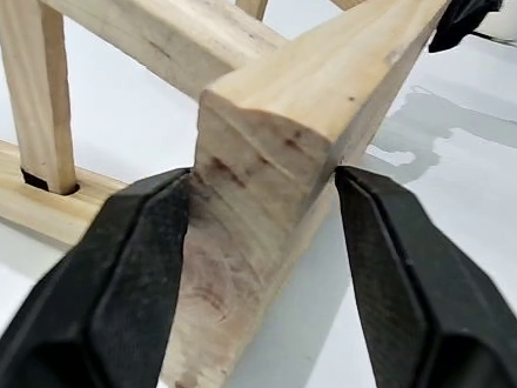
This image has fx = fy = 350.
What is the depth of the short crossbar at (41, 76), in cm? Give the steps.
Physical size ≈ 2.7 cm
Edge pixels: (7, 83), (68, 72)
Size in the image = √((68 − 7)² + (83 − 72)²) = 62 px
Depth = focal length × physical size ÷ size in the image = 350 × 2.7 ÷ 62 = 15.2 cm
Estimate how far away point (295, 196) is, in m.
0.081
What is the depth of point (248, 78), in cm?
8.4
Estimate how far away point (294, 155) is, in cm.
7.6
